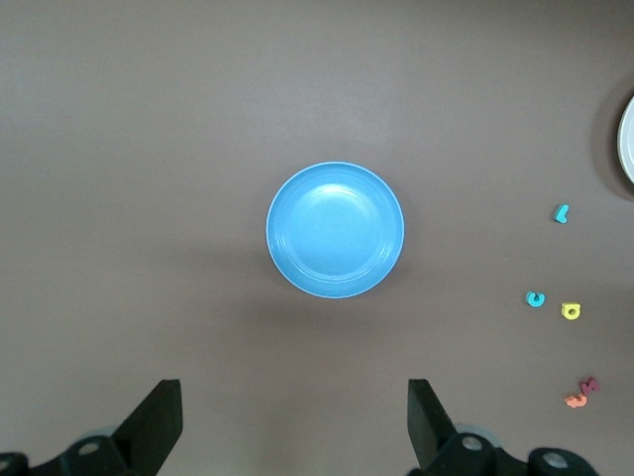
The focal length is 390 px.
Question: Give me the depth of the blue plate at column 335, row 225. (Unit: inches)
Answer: Around 22.3in.

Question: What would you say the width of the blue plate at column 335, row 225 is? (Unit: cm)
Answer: I'd say 19.6cm.

